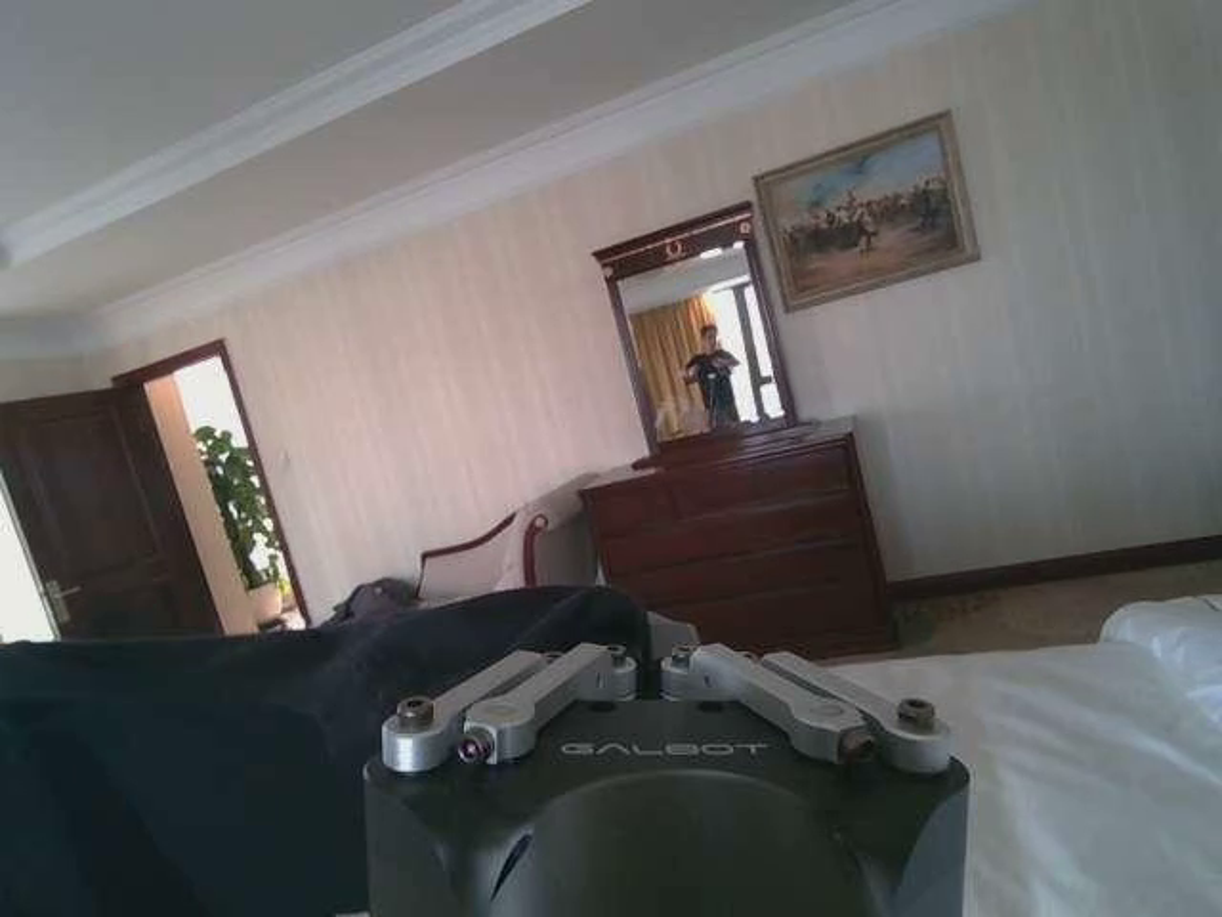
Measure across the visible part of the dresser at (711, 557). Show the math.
True span ≈ 109.3 cm
Edge pixels: (608, 576), (873, 529)
Apparent span = √((873 − 608)² + (576 − 529)²) = 269 px
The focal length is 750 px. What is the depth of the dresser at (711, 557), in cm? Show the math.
Distance = focal length × true span ÷ apparent span = 750 × 109.3 ÷ 269 = 304.7 cm
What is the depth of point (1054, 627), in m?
2.765
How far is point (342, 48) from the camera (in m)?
2.532
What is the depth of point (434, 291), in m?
3.816
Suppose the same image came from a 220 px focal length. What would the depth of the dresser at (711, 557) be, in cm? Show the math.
Distance = focal length × true span ÷ apparent span = 220 × 109.3 ÷ 269 = 89.4 cm
